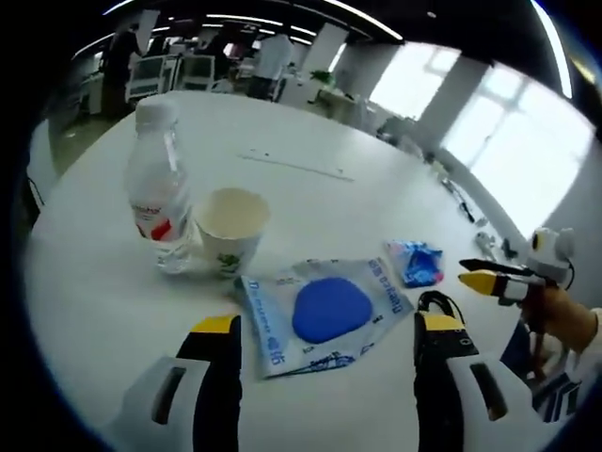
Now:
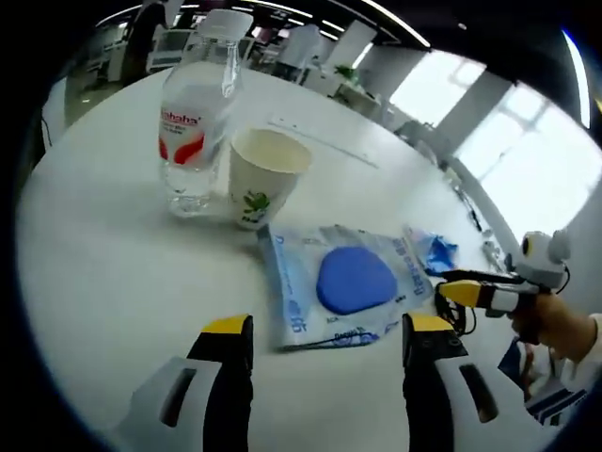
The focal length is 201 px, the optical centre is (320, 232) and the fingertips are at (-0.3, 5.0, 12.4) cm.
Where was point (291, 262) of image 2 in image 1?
[267, 303]
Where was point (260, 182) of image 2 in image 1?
[225, 247]
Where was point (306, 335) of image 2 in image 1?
[284, 366]
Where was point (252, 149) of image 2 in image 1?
[214, 217]
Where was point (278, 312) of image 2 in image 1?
[258, 349]
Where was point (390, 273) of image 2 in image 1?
[365, 296]
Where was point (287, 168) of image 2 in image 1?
[245, 231]
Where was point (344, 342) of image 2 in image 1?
[321, 366]
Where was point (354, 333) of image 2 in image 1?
[329, 358]
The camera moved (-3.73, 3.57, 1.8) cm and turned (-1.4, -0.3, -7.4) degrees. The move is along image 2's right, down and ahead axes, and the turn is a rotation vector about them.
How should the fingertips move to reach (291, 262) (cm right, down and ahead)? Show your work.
Same point in image 1: (267, 303)
Lens distortion: too large to triangulate
Estimated depth ≈ 18.0 cm
Right of the camera = (x - centre x) * depth / focal length = (291 - 320) * 18.0 / 201 = -2.6 cm
Down from the camera = (y - centre y) * depth / focal length = (262 - 232) * 18.0 / 201 = 2.7 cm
From the fingertips = (right, down, depth) - fingertips = (-2.6, 2.7, 18.0) - (-0.3, 5.0, 12.4) = (-2.3, -2.3, 5.6) cm
Would the fingertips close on that exact spot? no
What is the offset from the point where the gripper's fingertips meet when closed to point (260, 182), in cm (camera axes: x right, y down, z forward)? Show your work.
Same point in image 1: (225, 247)
Lens distortion: small
With the camera's turn undone = (225, 247) rotated by (1.4, 0.3, 7.4) degrees = (226, 230)
Parallax in y = 230 - 182 = 48 px
Pixels from centre = 230 - 232 = -2 px
Depth = (focal length * move down - pixels from centre * move ahead) / parallax = (201 * 3.57 - (-2) * 1.8) / 48 = (717.57 - (-3.6)) / 48 = 721.17 / 48 = 15.0 cm
Right of the camera ≈ -4.7 cm
Down from the camera ≈ -4.0 cm
From the fingertips = (right, down, depth) - fingertips = (-4.7, -4.0, 15.0) - (-0.3, 5.0, 12.4) = (-4.4, -9.0, 2.6) cm
Would the fingertips close on that exact spot? no
